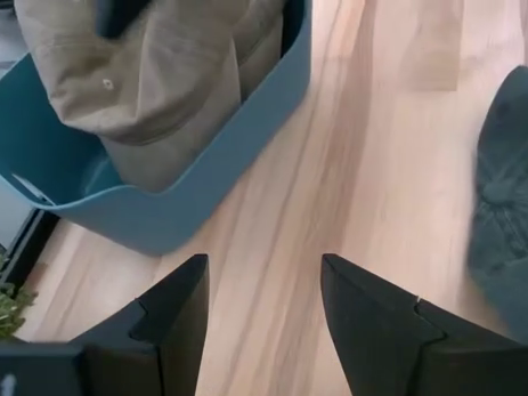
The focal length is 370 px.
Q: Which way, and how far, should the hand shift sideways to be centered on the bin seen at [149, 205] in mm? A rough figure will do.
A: Left: 65 millimeters.
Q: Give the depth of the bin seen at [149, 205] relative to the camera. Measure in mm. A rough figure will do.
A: 239 millimeters.
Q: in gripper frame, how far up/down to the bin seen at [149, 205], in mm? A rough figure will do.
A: Down: 24 millimeters.
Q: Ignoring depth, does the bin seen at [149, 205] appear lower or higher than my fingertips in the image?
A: Higher.
